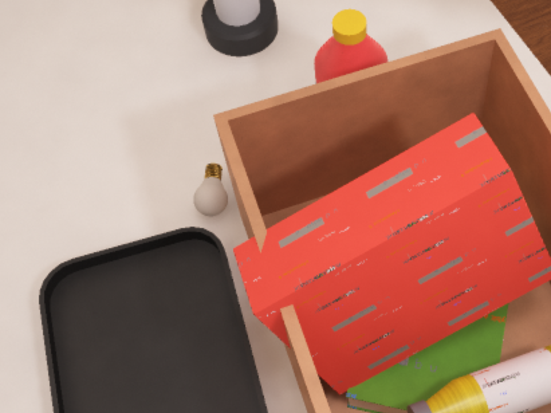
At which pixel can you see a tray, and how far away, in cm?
(153,385), 79.7 cm

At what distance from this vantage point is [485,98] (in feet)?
2.671

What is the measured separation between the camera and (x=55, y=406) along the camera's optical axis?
780 millimetres

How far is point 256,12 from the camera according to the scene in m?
0.956

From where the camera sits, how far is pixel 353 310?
2.186 ft

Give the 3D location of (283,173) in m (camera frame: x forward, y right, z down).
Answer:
(0.820, 0.008, -0.031)

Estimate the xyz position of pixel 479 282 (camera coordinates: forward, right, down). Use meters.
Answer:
(0.687, 0.161, 0.060)

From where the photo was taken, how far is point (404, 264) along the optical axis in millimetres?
643

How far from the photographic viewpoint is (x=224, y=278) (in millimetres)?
842

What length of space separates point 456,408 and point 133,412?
283 millimetres

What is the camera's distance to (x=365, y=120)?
787 mm

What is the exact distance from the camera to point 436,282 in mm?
671
